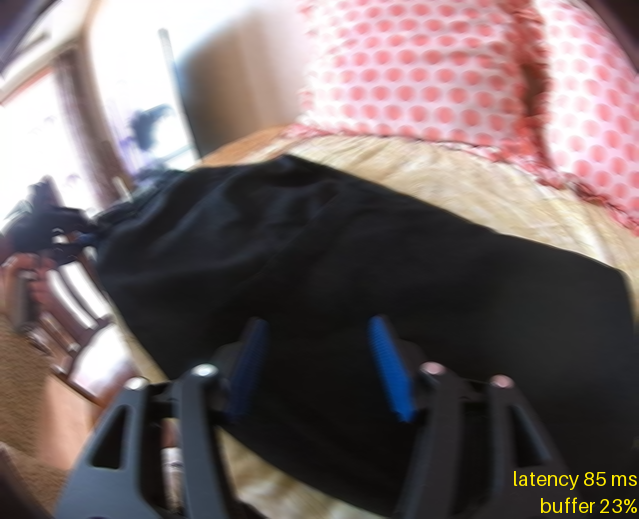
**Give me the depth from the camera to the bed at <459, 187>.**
Approximately 0.243 m.

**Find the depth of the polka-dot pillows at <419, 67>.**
Roughly 0.286 m.

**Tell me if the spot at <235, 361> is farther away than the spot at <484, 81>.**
Nope

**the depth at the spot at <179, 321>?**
About 0.153 m from the camera.

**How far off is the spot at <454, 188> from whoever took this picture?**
0.243 m.

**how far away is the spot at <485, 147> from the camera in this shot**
About 0.289 m.

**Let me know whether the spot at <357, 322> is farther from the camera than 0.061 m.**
Yep

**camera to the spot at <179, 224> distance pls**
0.246 m, roughly.

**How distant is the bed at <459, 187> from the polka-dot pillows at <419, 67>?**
Roughly 0.235 m in a straight line.

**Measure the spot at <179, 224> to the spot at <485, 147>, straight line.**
~0.438 m

